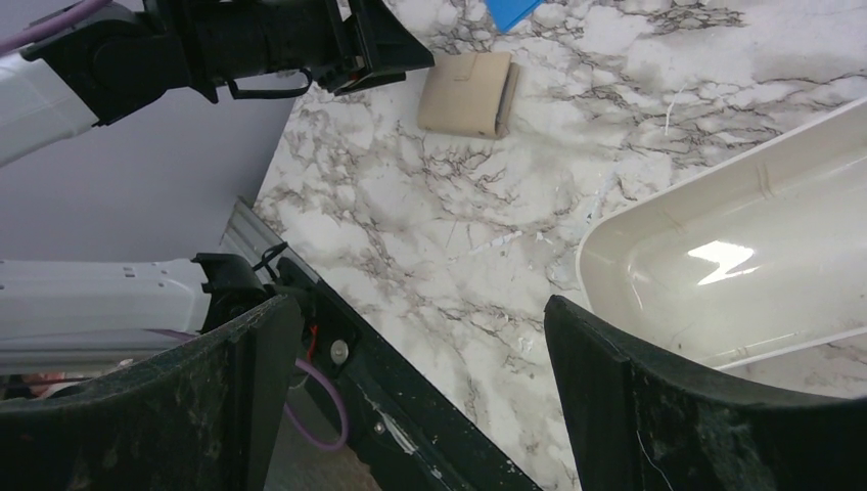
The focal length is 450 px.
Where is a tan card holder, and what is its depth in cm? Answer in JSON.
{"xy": [467, 94], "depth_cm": 44.4}
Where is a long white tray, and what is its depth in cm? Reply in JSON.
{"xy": [724, 266], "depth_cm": 29.6}
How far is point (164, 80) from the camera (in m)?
0.303
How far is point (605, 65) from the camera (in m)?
0.372
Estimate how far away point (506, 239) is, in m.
0.407
